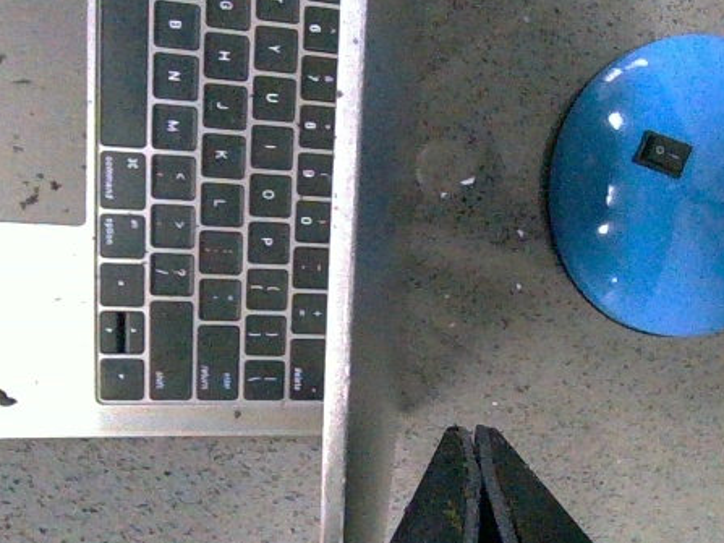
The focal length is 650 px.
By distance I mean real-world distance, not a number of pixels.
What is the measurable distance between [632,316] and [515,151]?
9.5cm

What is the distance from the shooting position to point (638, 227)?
0.917ft

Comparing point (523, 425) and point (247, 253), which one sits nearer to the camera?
point (247, 253)

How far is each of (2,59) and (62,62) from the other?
2.1 cm

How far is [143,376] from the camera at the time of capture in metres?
0.26

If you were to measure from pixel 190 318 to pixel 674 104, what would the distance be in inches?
8.93

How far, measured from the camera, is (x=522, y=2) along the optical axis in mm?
285

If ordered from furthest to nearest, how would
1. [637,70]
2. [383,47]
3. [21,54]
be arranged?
[637,70], [21,54], [383,47]

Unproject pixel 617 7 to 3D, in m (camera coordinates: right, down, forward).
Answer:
(0.117, -0.121, 0.293)

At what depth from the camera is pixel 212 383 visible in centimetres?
26.9

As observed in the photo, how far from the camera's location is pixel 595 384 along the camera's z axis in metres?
0.31

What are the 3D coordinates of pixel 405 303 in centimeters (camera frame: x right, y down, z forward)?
(2.0, 1.5, 28.7)

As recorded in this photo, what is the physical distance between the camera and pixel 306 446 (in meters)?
0.29

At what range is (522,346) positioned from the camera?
0.980ft

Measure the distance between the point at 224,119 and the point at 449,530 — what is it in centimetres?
21.9

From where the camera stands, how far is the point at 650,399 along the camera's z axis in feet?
1.02

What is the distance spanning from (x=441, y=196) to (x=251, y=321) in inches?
3.87

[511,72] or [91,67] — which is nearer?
[91,67]

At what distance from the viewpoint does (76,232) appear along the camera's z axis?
0.26 m

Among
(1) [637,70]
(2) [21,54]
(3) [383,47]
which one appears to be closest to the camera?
(3) [383,47]

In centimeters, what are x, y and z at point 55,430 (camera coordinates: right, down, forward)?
(-12.2, 6.4, 26.1)

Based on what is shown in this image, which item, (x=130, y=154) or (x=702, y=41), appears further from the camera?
(x=702, y=41)

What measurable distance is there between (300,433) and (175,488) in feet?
0.19
